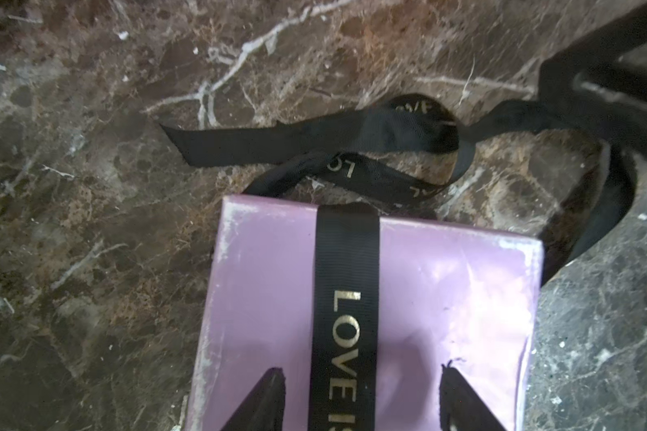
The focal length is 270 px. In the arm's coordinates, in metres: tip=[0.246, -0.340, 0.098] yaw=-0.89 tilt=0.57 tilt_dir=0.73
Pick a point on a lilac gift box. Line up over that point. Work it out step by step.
Lilac gift box: pixel (431, 289)
Spot straight below the gripper: (362, 373)
Error right in the image ≈ 0.027 m
Error up in the image ≈ 0.028 m
Image right, in the arm's axes = (cos(yaw), sin(yaw)) = (cos(-0.89), sin(-0.89)) = (0.629, -0.777)
Image up, in the arm's axes = (-sin(yaw), cos(yaw)) = (0.777, 0.629)
Move = error right × image right + error up × image up = 0.027 × (0.629, -0.777) + 0.028 × (0.777, 0.629) = (0.039, -0.003) m
Target = tip + move = (0.246, -0.340) + (0.039, -0.003) = (0.285, -0.343) m
Length of the move = √(0.039² + (-0.003)²) = 0.039 m
Already lined up (within 0.02 m)? 0.039 ≥ 0.02, so no
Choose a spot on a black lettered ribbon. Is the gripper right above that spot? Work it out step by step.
Black lettered ribbon: pixel (346, 280)
Spot straight below the gripper: (362, 373)
Error right in the image ≈ -0.006 m
Error up in the image ≈ 0.032 m
Image right, in the arm's axes = (cos(yaw), sin(yaw)) = (cos(-0.89), sin(-0.89)) = (0.629, -0.777)
Image up, in the arm's axes = (-sin(yaw), cos(yaw)) = (0.777, 0.629)
Move = error right × image right + error up × image up = -0.006 × (0.629, -0.777) + 0.032 × (0.777, 0.629) = (0.021, 0.025) m
Target = tip + move = (0.246, -0.340) + (0.021, 0.025) = (0.267, -0.315) m
Length of the move = √(0.021² + 0.025²) = 0.033 m
Lined up (within 0.02 m)? 0.033 ≥ 0.02, so no
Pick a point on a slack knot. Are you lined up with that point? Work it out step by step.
Slack knot: pixel (460, 132)
Spot straight below the gripper: (362, 373)
Error right in the image ≈ 0.064 m
Error up in the image ≈ 0.119 m
Image right, in the arm's axes = (cos(yaw), sin(yaw)) = (cos(-0.89), sin(-0.89)) = (0.629, -0.777)
Image up, in the arm's axes = (-sin(yaw), cos(yaw)) = (0.777, 0.629)
Move = error right × image right + error up × image up = 0.064 × (0.629, -0.777) + 0.119 × (0.777, 0.629) = (0.133, 0.025) m
Target = tip + move = (0.246, -0.340) + (0.133, 0.025) = (0.379, -0.315) m
Length of the move = √(0.133² + 0.025²) = 0.135 m
Lined up (within 0.02 m)? 0.135 ≥ 0.02, so no
